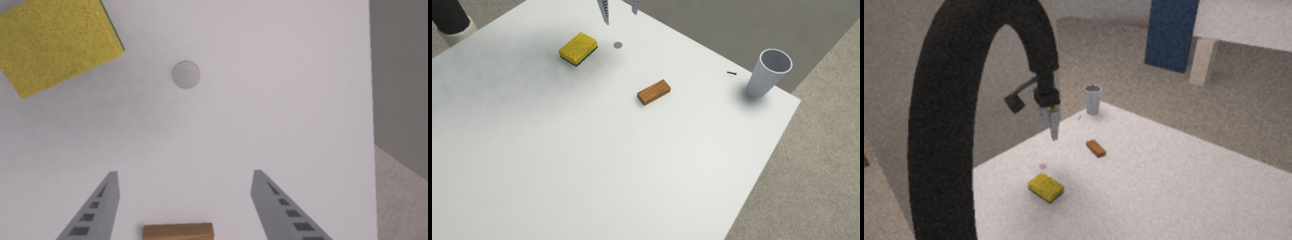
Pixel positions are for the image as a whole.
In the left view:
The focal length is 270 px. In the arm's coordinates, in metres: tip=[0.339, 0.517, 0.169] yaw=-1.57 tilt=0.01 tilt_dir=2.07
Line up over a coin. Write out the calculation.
Coin: pixel (186, 75)
Where the gripper would land: (180, 106)
Gap right in the picture ≈ 0.004 m
Gap up in the picture ≈ 0.030 m
Picture right, in the arm's axes = (cos(yaw), sin(yaw)) = (cos(-1.57), sin(-1.57)) = (0.001, -1.000)
Picture up, in the arm's axes = (-sin(yaw), cos(yaw)) = (1.000, 0.001)
Move = gap right × picture right + gap up × picture up = 0.004 × (0.001, -1.000) + 0.030 × (1.000, 0.001) = (0.030, -0.004) m
Goal = tip + move = (0.339, 0.517) + (0.030, -0.004) = (0.369, 0.513) m
Length of the move = √(0.030² + (-0.004)²) = 0.030 m
Lined up before moving (within 0.02 m)? 0.030 ≥ 0.02, so no
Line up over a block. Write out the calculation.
Block: pixel (177, 239)
Where the gripper would land: (180, 106)
Gap right in the picture ≈ -0.001 m
Gap up in the picture ≈ -0.151 m
Picture right, in the arm's axes = (cos(yaw), sin(yaw)) = (cos(-1.57), sin(-1.57)) = (0.001, -1.000)
Picture up, in the arm's axes = (-sin(yaw), cos(yaw)) = (1.000, 0.001)
Move = gap right × picture right + gap up × picture up = -0.001 × (0.001, -1.000) + (-0.151) × (1.000, 0.001) = (-0.151, 0.001) m
Goal = tip + move = (0.339, 0.517) + (-0.151, 0.001) = (0.188, 0.518) m
Length of the move = √((-0.151)² + 0.001²) = 0.151 m
Lined up before moving (within 0.02 m)? 0.151 ≥ 0.02, so no
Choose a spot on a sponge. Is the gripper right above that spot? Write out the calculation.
Sponge: pixel (51, 36)
Where the gripper would land: (180, 106)
Gap right in the picture ≈ -0.096 m
Gap up in the picture ≈ 0.063 m
Picture right, in the arm's axes = (cos(yaw), sin(yaw)) = (cos(-1.57), sin(-1.57)) = (0.001, -1.000)
Picture up, in the arm's axes = (-sin(yaw), cos(yaw)) = (1.000, 0.001)
Move = gap right × picture right + gap up × picture up = -0.096 × (0.001, -1.000) + 0.063 × (1.000, 0.001) = (0.063, 0.096) m
Goal = tip + move = (0.339, 0.517) + (0.063, 0.096) = (0.402, 0.613) m
Length of the move = √(0.063² + 0.096²) = 0.115 m
Lined up (within 0.02 m)? 0.115 ≥ 0.02, so no
